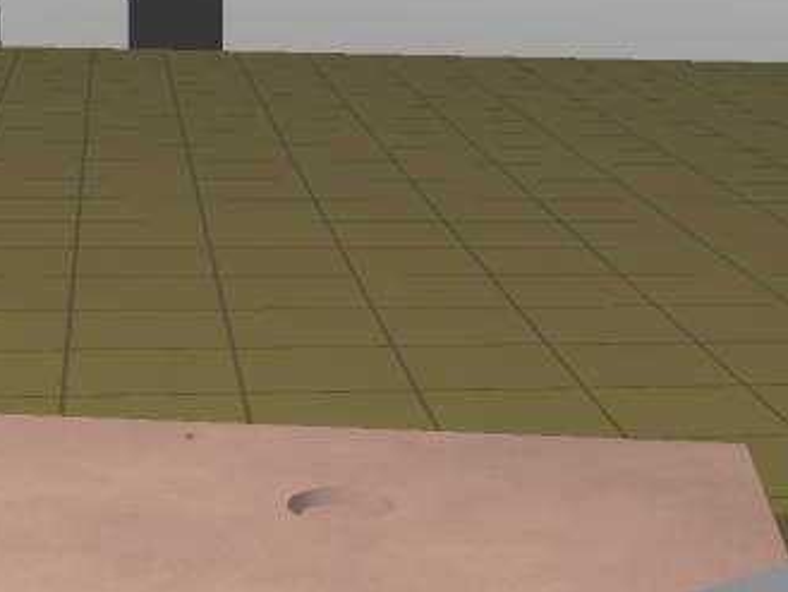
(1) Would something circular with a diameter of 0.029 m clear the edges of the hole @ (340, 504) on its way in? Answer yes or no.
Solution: no
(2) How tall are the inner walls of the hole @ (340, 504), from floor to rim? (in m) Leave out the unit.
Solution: 0.003
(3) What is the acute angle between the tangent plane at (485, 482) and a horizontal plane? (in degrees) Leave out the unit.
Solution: 0
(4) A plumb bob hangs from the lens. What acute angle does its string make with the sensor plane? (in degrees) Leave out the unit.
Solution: 13
